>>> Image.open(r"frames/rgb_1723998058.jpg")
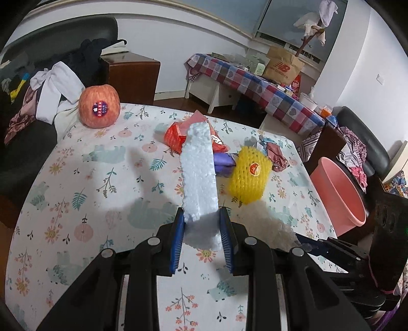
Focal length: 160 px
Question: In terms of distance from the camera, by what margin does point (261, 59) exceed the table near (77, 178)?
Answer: Approximately 37.3 inches.

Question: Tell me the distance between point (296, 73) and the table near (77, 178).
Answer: Roughly 65.2 inches.

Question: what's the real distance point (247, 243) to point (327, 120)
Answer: I'd say 55.0 inches.

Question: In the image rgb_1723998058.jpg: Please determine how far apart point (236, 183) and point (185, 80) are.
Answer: They're about 62.6 inches apart.

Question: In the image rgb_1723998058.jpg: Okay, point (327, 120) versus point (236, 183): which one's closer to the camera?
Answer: Point (236, 183).

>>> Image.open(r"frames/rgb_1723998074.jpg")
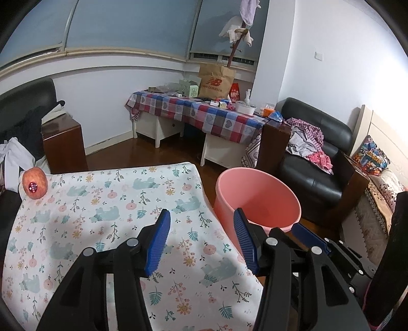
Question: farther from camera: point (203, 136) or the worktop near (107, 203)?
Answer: Point (203, 136), I'd say.

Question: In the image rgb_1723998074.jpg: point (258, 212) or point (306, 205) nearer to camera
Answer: The nearer one is point (258, 212).

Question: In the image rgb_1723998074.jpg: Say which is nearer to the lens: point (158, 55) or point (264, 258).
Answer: Pretty sure it's point (264, 258).

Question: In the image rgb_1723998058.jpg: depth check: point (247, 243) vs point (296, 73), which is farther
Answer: Point (296, 73), by depth.

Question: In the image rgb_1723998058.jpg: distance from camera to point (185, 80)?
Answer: Approximately 56.3 inches.

